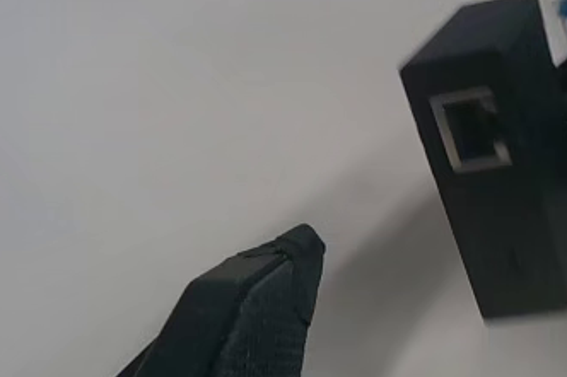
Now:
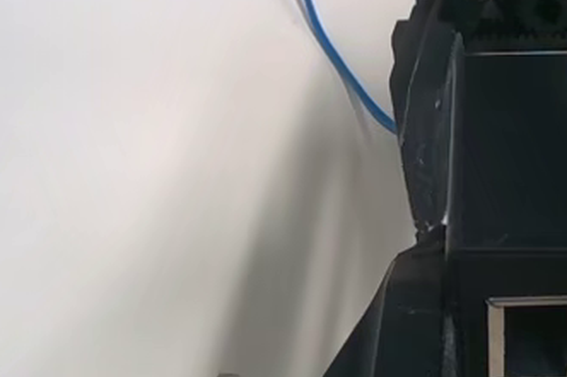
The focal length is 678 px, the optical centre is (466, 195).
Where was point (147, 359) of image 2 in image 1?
[367, 348]
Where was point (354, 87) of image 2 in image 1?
out of view
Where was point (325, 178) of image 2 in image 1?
hidden
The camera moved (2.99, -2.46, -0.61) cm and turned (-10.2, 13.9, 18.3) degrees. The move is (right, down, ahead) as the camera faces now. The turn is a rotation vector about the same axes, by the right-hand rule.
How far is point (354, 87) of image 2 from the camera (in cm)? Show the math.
Match in image 1: out of view, so can't triangulate
Depth by eye ≈ 37.2 cm
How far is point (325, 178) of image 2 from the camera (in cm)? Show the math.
Match in image 1: hidden, so can't triangulate
Depth by eye ≈ 30.5 cm
